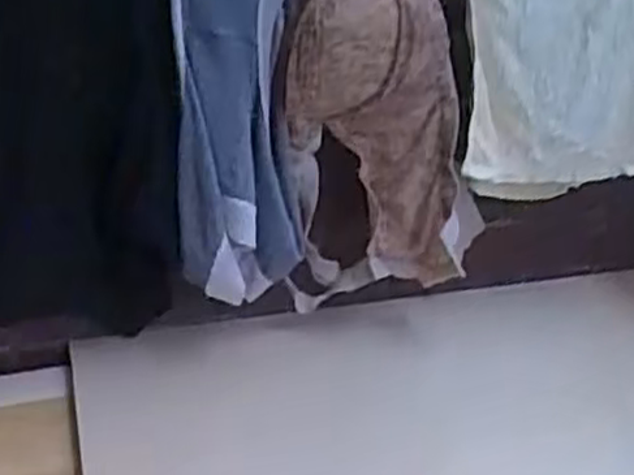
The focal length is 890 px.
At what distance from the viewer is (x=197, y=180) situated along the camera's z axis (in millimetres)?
723

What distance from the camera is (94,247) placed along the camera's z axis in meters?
0.740

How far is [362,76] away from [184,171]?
6.51 inches

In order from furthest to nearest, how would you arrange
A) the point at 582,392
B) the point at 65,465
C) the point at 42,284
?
the point at 582,392
the point at 42,284
the point at 65,465

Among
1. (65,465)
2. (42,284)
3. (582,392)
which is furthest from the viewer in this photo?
(582,392)

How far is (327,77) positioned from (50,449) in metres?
0.370

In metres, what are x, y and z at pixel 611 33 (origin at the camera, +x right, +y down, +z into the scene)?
(0.271, -0.188, 0.820)

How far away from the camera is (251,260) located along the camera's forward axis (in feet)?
2.526

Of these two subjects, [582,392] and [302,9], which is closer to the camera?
[302,9]

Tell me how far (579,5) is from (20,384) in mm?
605

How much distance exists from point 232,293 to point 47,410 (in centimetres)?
18.2

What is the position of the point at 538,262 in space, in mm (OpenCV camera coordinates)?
(252, 28, 1008)

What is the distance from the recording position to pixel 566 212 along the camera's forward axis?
988 millimetres

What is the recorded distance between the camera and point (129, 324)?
0.807 metres

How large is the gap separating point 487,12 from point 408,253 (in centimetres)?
22.6

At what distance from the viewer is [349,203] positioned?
2.650 ft

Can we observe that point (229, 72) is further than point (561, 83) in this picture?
No

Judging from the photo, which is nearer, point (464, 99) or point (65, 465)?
point (65, 465)

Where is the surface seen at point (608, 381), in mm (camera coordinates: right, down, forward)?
(329, 163, 994)

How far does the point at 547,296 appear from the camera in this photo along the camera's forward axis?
960mm

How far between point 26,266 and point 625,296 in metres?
0.630

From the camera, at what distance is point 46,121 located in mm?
694

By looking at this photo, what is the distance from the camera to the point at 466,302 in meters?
0.931
